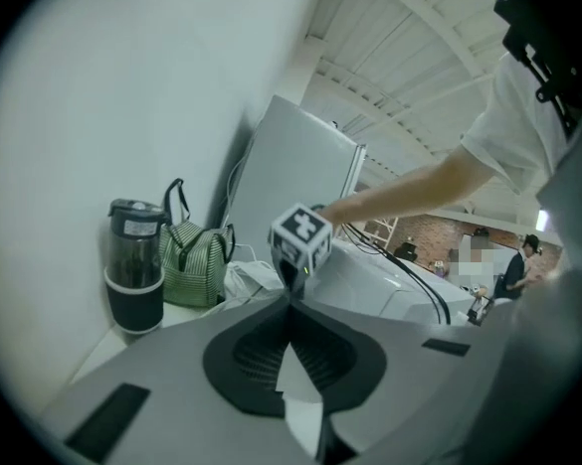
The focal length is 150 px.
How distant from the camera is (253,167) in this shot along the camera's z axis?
1.925 feet

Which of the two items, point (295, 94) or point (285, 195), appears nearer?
point (285, 195)

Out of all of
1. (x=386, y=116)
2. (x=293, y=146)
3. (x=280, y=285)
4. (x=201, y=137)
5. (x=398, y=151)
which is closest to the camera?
(x=201, y=137)

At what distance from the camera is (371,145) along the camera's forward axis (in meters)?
2.969

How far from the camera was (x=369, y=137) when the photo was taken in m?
2.667

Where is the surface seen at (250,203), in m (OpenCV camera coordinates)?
(-0.176, -0.126, 0.626)

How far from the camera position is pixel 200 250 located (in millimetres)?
348

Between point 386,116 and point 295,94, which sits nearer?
point 295,94

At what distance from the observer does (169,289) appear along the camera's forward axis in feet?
0.989

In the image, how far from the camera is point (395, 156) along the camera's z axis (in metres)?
2.948

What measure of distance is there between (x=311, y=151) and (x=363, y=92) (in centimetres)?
214.2

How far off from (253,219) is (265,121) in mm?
432

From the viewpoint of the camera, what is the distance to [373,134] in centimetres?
250.8

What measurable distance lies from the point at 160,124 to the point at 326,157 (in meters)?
0.663

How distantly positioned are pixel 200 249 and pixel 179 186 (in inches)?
7.80

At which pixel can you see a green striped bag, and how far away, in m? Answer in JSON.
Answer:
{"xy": [191, 258], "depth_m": 0.333}

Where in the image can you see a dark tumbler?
[134,268]

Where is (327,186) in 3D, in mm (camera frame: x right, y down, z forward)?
(185, -230, 716)

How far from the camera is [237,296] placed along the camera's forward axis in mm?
440
